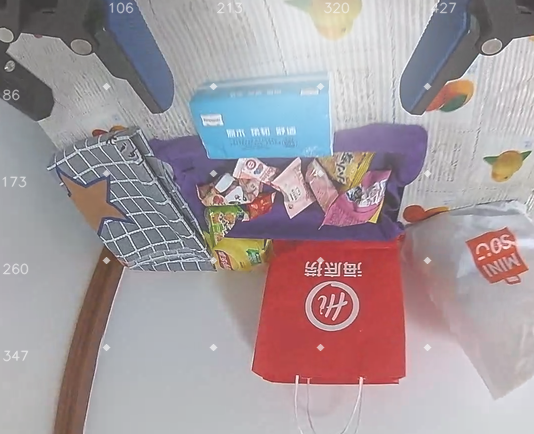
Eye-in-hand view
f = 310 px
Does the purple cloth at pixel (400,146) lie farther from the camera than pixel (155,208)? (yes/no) no
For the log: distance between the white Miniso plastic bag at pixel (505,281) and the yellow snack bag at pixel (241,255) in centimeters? 47
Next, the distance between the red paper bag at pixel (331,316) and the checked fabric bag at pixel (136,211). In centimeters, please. 41
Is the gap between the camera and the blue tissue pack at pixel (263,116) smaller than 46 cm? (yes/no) yes
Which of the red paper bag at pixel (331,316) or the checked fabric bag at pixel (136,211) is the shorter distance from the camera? red paper bag
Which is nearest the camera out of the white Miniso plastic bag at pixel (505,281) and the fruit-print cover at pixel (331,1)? fruit-print cover
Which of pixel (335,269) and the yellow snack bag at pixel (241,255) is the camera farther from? yellow snack bag at pixel (241,255)
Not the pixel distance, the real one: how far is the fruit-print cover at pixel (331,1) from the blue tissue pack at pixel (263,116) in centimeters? 14
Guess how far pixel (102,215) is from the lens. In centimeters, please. 58
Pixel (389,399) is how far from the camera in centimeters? 44
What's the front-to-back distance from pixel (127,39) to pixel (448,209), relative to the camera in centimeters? 39
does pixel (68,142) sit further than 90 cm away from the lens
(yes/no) no
